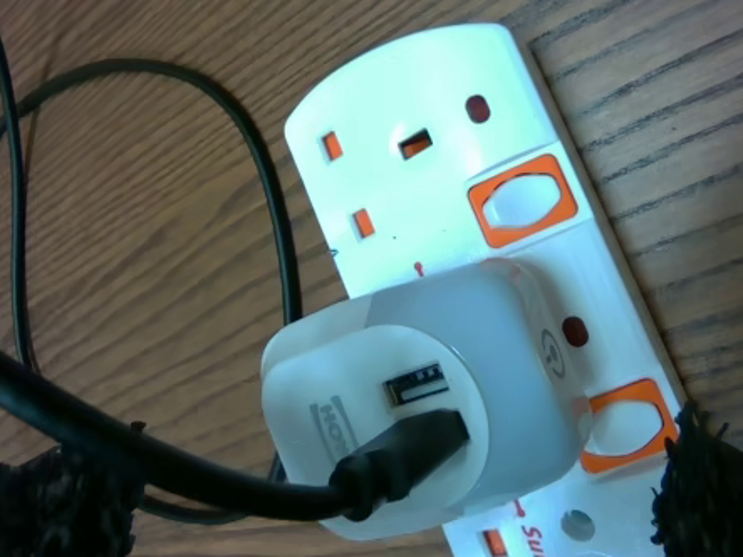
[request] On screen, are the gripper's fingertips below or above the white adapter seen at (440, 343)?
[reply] Below.
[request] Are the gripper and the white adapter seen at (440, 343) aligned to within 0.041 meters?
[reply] Yes.
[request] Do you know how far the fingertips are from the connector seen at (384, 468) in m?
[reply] 0.014
